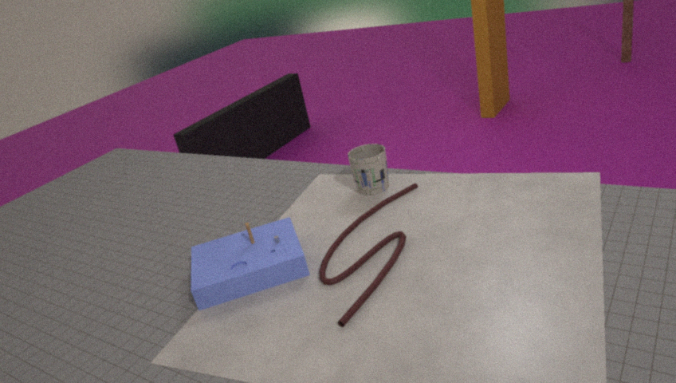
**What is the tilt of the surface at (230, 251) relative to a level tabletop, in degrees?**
0

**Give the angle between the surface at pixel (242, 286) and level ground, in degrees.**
90

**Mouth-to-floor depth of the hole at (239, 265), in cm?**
0.3

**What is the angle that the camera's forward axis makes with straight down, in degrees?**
64

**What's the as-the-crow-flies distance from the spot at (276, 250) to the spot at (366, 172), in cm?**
17.1

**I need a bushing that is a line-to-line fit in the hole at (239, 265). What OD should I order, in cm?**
1.7

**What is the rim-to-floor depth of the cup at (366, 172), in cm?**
5.0

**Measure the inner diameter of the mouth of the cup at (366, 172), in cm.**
4.6

